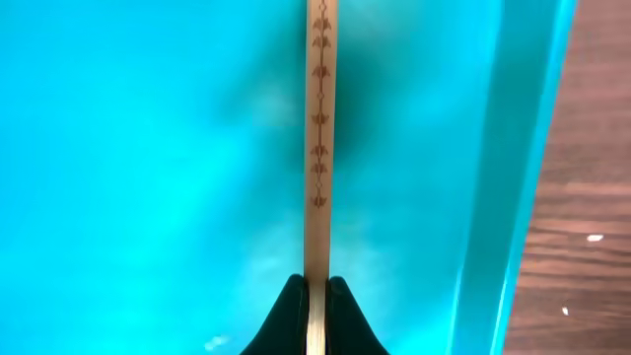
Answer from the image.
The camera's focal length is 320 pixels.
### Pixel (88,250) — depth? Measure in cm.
Its depth is about 14.9 centimeters.

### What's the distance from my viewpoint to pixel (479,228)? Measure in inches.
Close to 5.2 inches.

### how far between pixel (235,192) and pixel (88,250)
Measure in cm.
Roughly 7.9 centimeters.

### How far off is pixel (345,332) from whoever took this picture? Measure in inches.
2.5 inches or so.

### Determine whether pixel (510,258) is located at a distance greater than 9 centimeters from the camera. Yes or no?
Yes.

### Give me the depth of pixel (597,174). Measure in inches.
5.1 inches from the camera.

